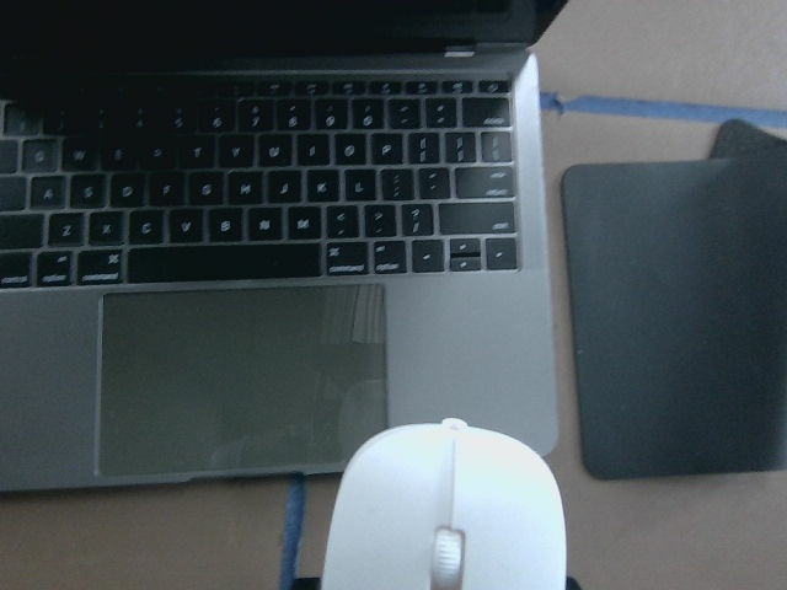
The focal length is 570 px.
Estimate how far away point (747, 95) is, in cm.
32.4
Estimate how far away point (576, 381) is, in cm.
29.7
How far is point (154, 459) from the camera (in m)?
0.273
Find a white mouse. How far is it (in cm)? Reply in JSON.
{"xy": [449, 504], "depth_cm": 13.2}
